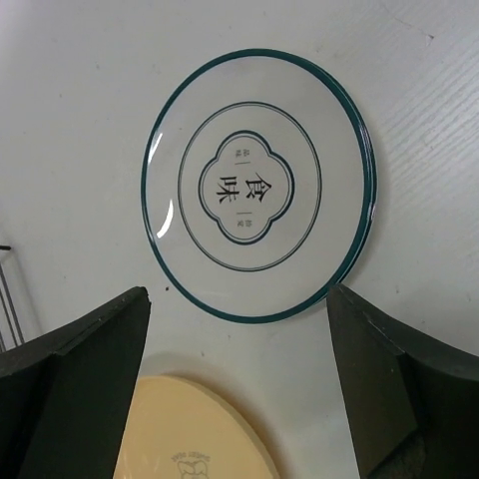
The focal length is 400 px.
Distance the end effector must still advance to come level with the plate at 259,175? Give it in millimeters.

Something like 133 millimeters.

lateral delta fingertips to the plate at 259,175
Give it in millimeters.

Looks like 12 millimeters right.

